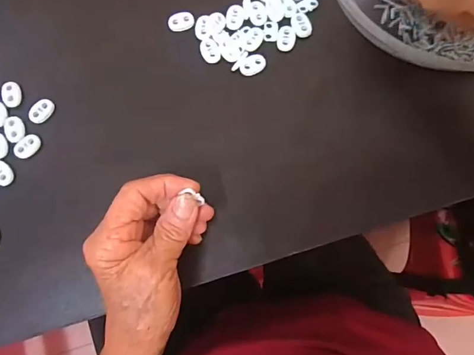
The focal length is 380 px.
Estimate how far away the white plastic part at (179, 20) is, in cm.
33.5
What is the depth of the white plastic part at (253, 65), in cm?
32.5
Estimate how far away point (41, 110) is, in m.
0.320
